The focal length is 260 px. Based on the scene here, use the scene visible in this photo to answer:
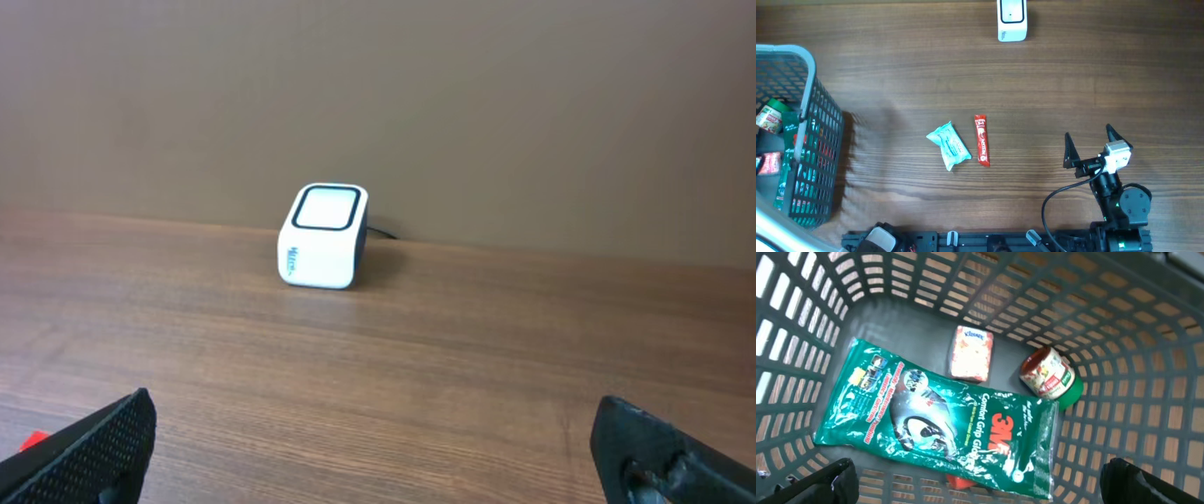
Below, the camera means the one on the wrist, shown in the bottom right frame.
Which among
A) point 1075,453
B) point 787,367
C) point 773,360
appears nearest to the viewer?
point 773,360

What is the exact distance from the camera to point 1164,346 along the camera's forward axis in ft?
0.960

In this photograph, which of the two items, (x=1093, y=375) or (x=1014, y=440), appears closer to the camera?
(x=1014, y=440)

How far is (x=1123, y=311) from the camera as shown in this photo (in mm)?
280

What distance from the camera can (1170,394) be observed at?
28.6 cm

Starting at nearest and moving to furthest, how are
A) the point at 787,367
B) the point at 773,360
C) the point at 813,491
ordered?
the point at 813,491
the point at 773,360
the point at 787,367

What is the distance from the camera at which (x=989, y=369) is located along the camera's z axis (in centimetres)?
40.6

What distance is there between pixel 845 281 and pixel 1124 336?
13.10 inches

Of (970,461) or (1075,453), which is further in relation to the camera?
(1075,453)

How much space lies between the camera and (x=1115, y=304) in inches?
10.70

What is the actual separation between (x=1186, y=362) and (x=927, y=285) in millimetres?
305

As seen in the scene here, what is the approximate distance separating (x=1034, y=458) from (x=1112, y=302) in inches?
8.26

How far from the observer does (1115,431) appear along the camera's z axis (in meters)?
0.334

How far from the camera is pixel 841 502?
85 mm

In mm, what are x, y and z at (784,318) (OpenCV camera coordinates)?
(-151, -46, 199)

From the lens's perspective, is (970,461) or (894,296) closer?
(970,461)

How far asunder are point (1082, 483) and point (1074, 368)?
0.574 feet

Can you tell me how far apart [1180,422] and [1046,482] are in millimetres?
167

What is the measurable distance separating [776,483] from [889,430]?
0.119 meters

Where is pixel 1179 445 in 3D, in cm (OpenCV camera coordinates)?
(20.8, 7.0, 26.4)

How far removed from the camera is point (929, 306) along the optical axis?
360 mm

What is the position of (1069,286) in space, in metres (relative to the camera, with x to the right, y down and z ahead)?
(0.091, -0.092, 0.260)

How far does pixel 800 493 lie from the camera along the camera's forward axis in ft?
0.219
